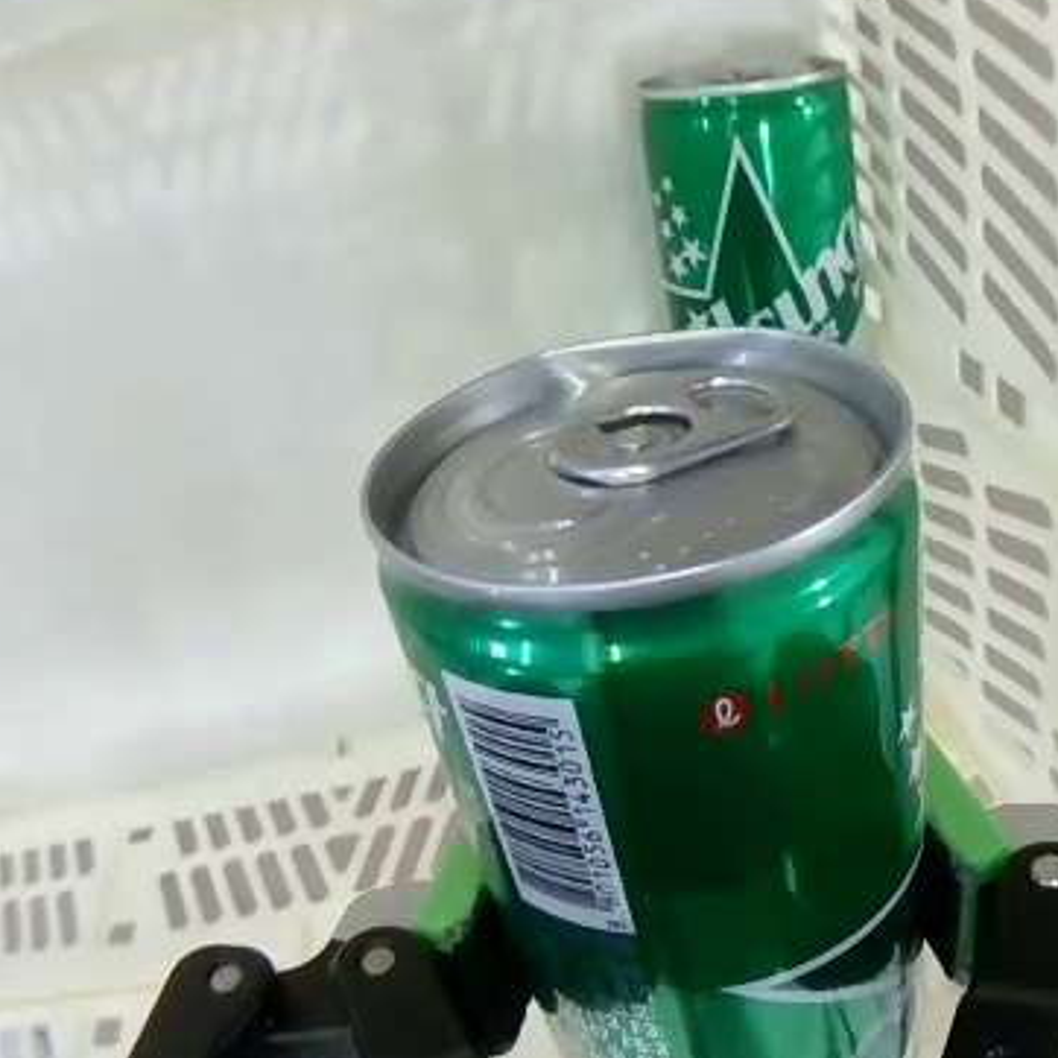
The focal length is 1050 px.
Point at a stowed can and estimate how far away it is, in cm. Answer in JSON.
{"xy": [647, 542], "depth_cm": 9.5}
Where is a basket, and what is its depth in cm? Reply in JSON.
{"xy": [115, 235], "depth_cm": 25.0}
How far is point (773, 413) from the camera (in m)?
0.109
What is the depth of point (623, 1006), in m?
0.112
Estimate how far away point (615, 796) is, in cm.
9.7
